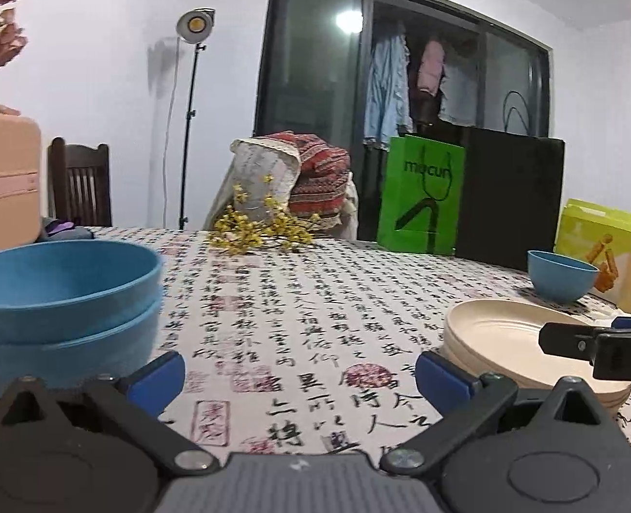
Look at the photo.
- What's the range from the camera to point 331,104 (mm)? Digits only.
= 2284
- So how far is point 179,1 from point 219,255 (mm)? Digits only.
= 2071
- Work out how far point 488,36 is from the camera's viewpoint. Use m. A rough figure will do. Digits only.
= 2.34
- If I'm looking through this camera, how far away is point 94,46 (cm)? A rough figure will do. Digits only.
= 97
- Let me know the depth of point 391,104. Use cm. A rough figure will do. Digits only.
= 283
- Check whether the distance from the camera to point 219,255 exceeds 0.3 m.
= yes
